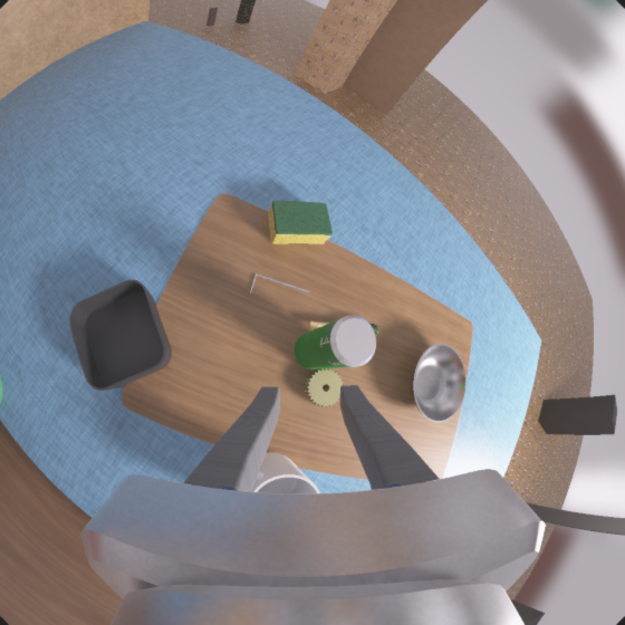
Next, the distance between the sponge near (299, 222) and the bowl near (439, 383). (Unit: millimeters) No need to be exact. About 376 mm
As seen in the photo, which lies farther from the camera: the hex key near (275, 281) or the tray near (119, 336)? The hex key
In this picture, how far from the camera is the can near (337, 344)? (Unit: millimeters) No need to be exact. About 259 mm
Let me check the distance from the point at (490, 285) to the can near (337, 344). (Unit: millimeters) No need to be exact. About 561 mm
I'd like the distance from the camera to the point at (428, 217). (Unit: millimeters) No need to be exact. About 554 mm
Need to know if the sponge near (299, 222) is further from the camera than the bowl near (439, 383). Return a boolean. False
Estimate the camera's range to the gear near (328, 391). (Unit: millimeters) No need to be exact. About 368 mm
